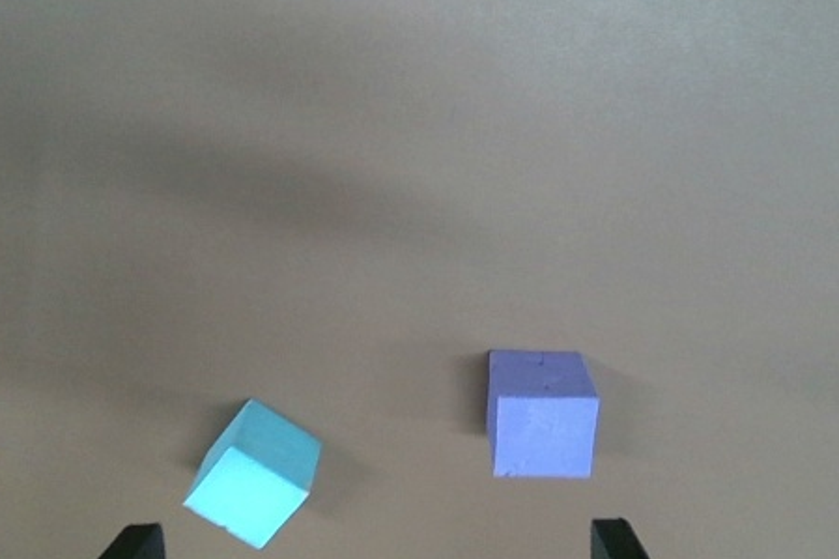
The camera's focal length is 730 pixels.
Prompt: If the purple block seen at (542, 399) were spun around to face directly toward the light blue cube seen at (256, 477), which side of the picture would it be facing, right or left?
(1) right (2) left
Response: (2) left

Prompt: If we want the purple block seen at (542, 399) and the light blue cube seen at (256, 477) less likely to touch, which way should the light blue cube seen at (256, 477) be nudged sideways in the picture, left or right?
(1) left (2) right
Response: (1) left

